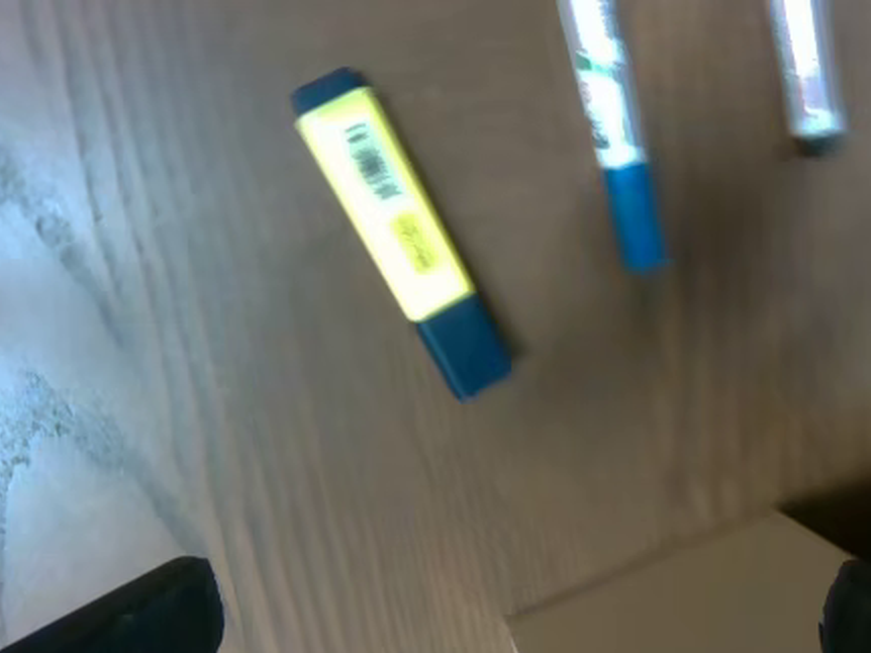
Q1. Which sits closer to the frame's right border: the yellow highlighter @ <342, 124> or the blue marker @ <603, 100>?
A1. The blue marker

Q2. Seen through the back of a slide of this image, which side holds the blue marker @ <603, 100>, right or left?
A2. Left

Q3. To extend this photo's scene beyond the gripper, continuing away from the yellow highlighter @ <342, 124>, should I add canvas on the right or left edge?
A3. Right

